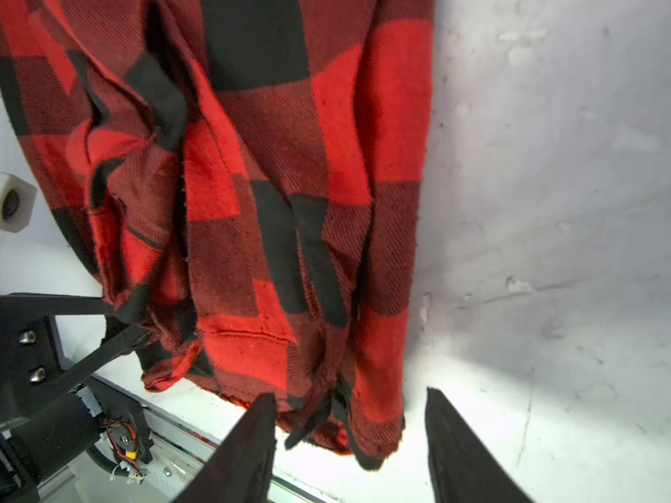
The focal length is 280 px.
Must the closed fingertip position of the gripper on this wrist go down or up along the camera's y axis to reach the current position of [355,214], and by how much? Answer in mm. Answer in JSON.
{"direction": "up", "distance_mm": 60}

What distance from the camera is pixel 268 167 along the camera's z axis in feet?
0.326

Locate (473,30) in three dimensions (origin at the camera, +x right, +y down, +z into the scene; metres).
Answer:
(0.039, -0.059, 0.077)

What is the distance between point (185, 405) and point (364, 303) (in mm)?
225

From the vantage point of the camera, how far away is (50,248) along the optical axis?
292mm

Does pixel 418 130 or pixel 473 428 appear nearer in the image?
pixel 418 130

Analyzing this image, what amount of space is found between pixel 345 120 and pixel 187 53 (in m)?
0.063

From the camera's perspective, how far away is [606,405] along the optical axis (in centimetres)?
8.9

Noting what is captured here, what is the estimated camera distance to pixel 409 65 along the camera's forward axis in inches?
2.98

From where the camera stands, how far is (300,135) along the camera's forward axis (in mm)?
94

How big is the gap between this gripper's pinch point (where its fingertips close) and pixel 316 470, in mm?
117

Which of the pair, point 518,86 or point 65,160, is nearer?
point 518,86

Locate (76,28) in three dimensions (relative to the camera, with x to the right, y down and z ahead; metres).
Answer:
(-0.092, -0.074, 0.102)

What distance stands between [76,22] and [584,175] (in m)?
0.172

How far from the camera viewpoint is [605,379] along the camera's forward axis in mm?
87

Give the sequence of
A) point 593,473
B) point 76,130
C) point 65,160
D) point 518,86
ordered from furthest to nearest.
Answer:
point 65,160 → point 76,130 → point 593,473 → point 518,86

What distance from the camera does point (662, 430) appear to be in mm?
83

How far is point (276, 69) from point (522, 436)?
151 millimetres

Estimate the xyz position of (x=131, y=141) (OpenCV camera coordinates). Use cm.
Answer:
(-8.4, -4.3, 12.0)

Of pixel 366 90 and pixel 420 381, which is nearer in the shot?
pixel 366 90

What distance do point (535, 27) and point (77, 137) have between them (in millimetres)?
189

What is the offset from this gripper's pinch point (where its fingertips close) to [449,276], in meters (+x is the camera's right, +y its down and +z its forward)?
(0.039, -0.040, 0.006)

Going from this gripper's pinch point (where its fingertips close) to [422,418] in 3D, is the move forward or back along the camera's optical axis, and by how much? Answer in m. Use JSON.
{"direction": "forward", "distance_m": 0.031}

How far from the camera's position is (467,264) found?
0.097 meters

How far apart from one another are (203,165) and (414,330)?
0.107m

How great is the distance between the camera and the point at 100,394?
0.320 m

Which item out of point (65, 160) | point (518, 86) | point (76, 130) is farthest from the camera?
point (65, 160)
